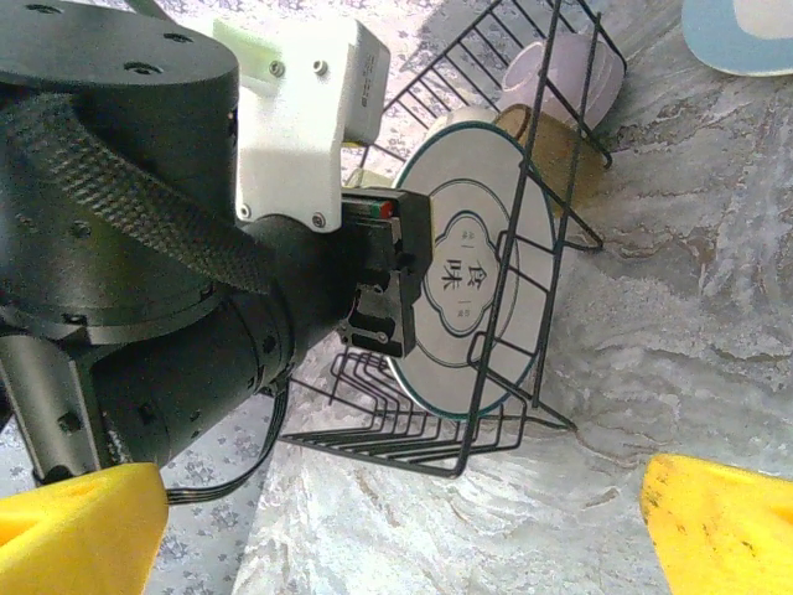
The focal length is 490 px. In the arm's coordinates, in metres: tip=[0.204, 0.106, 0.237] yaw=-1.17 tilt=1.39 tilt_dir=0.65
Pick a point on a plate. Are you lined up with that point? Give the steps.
Plate: pixel (466, 167)
Where the gripper would land, going straight down: right of the picture
Offset right in the picture ≈ -0.021 m
Offset up in the picture ≈ 0.234 m
Picture right, in the arm's axes = (cos(yaw), sin(yaw)) = (cos(-1.17), sin(-1.17)) = (0.390, -0.921)
Picture up, in the arm's axes = (-sin(yaw), cos(yaw)) = (0.921, 0.390)
Move = offset right × picture right + offset up × picture up = -0.021 × (0.390, -0.921) + 0.234 × (0.921, 0.390) = (0.207, 0.111) m
Target = tip + move = (0.204, 0.106) + (0.207, 0.111) = (0.411, 0.217) m
Distance to move = √(0.207² + 0.111²) = 0.235 m
Lined up (within 0.02 m)? 0.235 ≥ 0.02, so no
